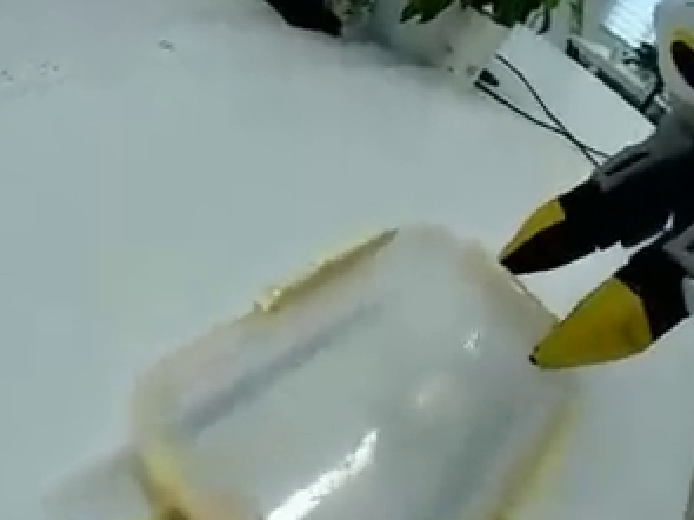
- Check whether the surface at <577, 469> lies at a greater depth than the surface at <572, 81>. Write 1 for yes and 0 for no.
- 0
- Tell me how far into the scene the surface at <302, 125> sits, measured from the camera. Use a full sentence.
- From the lens, the surface at <302, 125> is about 16.0 in away.
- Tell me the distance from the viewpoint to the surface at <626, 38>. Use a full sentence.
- The distance between the lens and the surface at <626, 38> is 162.0 in.
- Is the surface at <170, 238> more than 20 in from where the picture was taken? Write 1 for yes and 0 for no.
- 0
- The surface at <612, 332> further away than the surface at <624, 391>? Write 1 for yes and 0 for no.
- 0
